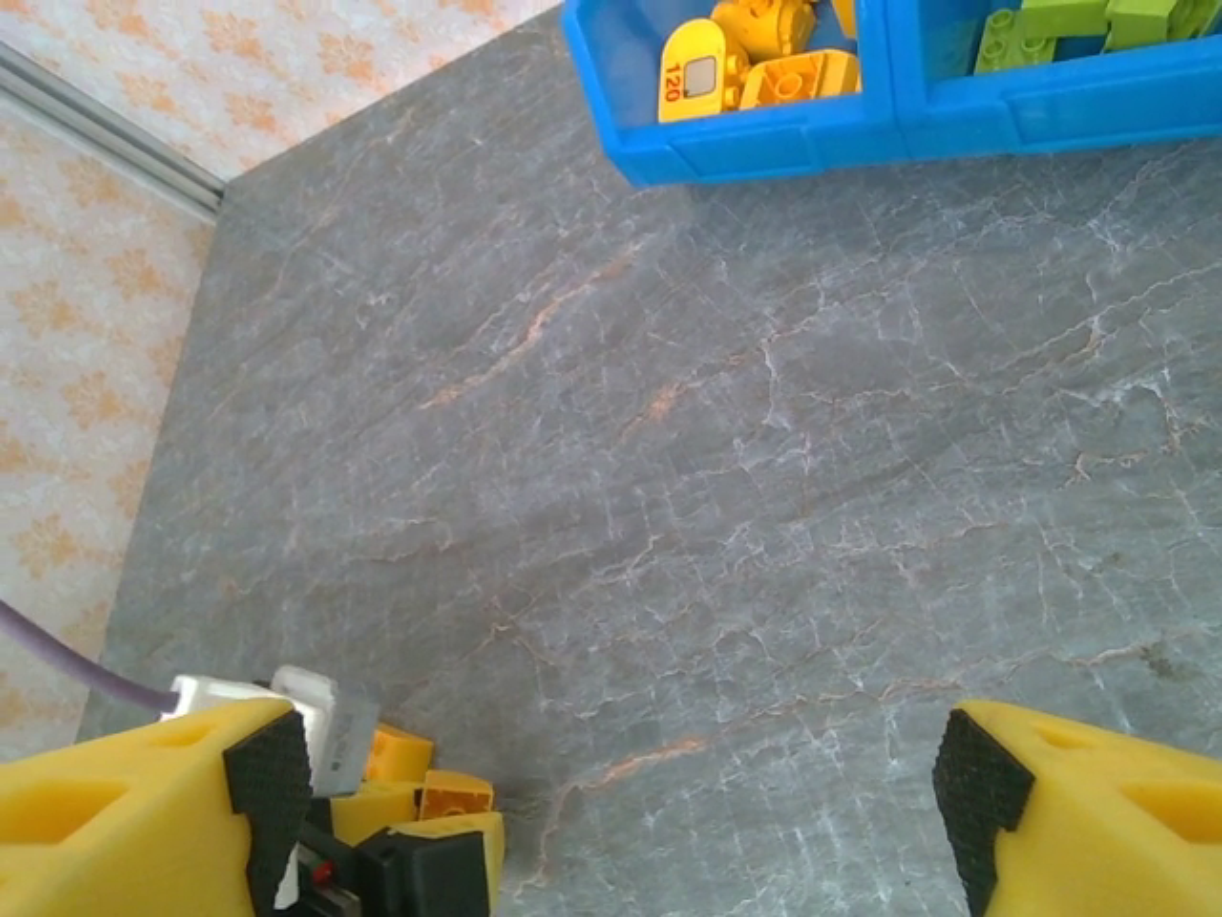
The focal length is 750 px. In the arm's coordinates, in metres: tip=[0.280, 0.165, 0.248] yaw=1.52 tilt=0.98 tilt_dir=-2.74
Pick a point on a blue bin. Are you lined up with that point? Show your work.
Blue bin: pixel (923, 106)
Where the gripper would land if it went straight down: (970, 748)
Error right in the image ≈ 0.034 m (measured parallel to the ground, though from here the point appears left of the landing spot)
Error up in the image ≈ 0.240 m
Image right, in the arm's axes = (cos(yaw), sin(yaw)) = (cos(1.52), sin(1.52)) = (0.051, 0.999)
Image up, in the arm's axes = (-sin(yaw), cos(yaw)) = (-0.999, 0.051)
Move = error right × image right + error up × image up = 0.034 × (0.051, 0.999) + 0.240 × (-0.999, 0.051) = (-0.238, 0.046) m
New position = tip + move = (0.280, 0.165) + (-0.238, 0.046) = (0.042, 0.211) m
Distance to move = √((-0.238)² + 0.046²) = 0.242 m
Lined up (within 0.02 m)? 0.242 ≥ 0.02, so no
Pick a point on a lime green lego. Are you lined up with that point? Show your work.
Lime green lego: pixel (1007, 48)
Where the gripper would land if it went straight down: (970, 748)
Error right in the image ≈ 0.068 m
Error up in the image ≈ 0.292 m
Image right, in the arm's axes = (cos(yaw), sin(yaw)) = (cos(1.52), sin(1.52)) = (0.051, 0.999)
Image up, in the arm's axes = (-sin(yaw), cos(yaw)) = (-0.999, 0.051)
Move = error right × image right + error up × image up = 0.068 × (0.051, 0.999) + 0.292 × (-0.999, 0.051) = (-0.288, 0.083) m
New position = tip + move = (0.280, 0.165) + (-0.288, 0.083) = (-0.008, 0.248) m
Distance to move = √((-0.288)² + 0.083²) = 0.300 m
Lined up (within 0.02 m)? 0.300 ≥ 0.02, so no
